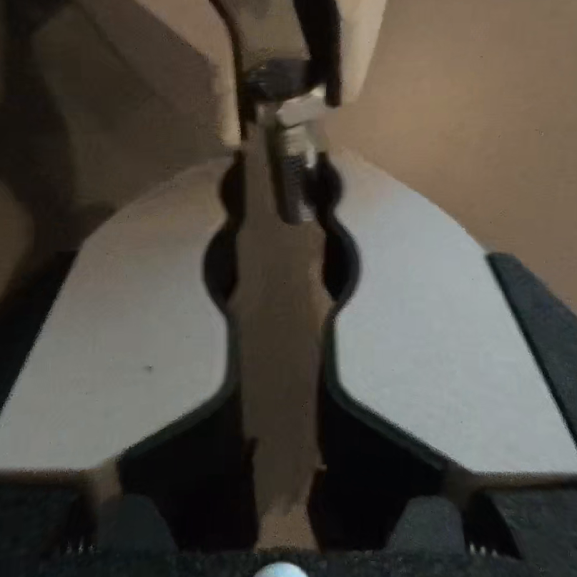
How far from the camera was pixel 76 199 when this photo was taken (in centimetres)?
15.8

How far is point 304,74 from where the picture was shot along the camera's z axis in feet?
0.342

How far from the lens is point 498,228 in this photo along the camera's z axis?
0.223 m

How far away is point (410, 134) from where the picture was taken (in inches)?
7.99

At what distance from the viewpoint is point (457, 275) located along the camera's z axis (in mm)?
90

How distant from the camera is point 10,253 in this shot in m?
0.152

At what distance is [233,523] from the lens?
0.185 metres

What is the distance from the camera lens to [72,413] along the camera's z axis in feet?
0.232

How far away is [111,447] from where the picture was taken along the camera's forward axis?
0.067m
